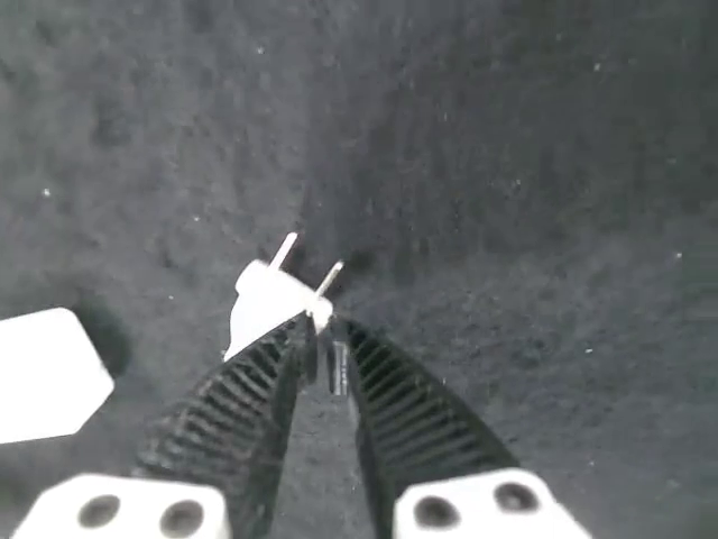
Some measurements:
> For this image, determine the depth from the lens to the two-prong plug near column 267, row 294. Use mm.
130 millimeters.
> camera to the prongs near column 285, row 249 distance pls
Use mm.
127 millimeters.
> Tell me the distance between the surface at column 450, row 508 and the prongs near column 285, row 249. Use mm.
72 millimeters.
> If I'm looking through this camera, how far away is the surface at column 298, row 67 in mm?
109 millimeters.
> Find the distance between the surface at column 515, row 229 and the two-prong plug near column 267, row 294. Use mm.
63 millimeters.
